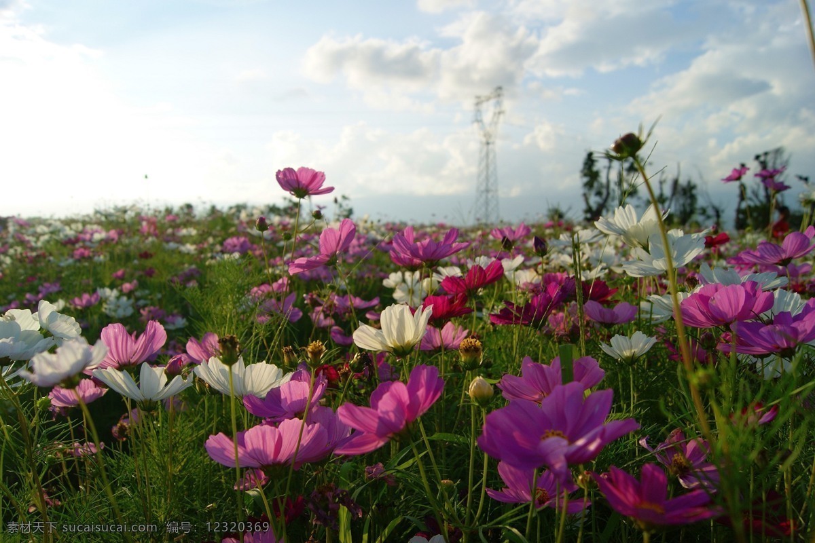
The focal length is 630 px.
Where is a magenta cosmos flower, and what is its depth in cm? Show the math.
Location: (553, 429)
Opposite edges: (478, 443), (631, 419)
Size in the image = sqrt((631 - 478)**2 + (443 - 419)**2) = 155 px
Actual size ~ 7.3 cm
Depth = focal length * actual size / size in the image = 630 * 7.3 / 155 = 29.7 cm
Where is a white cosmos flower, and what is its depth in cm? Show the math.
Location: (242, 377)
Opposite edges: (195, 372), (288, 381)
Size in the image = sqrt((288 - 195)**2 + (381 - 372)**2) = 93 px
Actual size ~ 6.8 cm
Depth = focal length * actual size / size in the image = 630 * 6.8 / 93 = 46.1 cm
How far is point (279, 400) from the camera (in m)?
0.46
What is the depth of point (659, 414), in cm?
61.2
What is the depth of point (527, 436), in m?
0.30
